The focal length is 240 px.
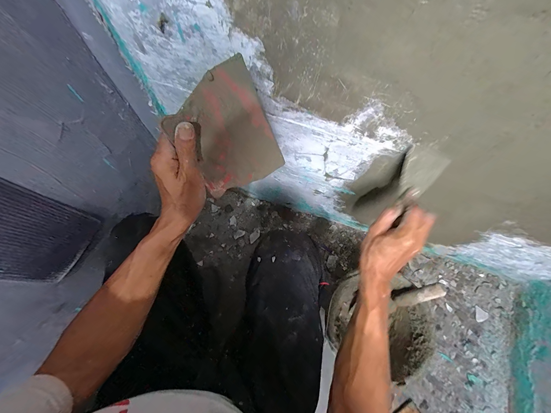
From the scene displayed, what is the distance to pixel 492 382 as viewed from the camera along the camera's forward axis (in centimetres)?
71.9

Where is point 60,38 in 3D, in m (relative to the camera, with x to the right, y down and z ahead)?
(-0.327, -0.256, 0.368)

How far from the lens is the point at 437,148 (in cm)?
39.0

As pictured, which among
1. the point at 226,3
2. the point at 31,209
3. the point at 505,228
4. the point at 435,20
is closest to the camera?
the point at 435,20

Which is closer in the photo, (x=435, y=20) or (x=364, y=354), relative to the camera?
(x=435, y=20)

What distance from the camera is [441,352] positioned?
2.448 ft

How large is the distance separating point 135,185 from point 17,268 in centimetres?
25.4

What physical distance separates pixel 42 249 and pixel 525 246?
3.410 ft

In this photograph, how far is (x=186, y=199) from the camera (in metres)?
0.327

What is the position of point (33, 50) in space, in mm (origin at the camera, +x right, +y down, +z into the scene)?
(-319, -205, 317)

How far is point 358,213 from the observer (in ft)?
2.413

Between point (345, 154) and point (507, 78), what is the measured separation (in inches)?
9.84

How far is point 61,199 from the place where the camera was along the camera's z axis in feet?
1.490

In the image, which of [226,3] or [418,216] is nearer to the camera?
[226,3]

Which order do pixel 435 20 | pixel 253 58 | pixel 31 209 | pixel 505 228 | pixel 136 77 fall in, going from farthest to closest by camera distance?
pixel 505 228
pixel 136 77
pixel 31 209
pixel 253 58
pixel 435 20

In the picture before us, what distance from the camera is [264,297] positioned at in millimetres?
431

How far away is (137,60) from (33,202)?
0.303 m

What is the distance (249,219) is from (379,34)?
680 mm

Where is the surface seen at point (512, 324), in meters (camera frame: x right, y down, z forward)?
(0.747, 0.372, 0.759)

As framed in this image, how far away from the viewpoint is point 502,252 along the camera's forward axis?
2.142ft

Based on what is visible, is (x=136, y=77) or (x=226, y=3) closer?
(x=226, y=3)

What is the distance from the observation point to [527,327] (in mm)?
720

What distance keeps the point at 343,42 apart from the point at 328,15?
3.6cm
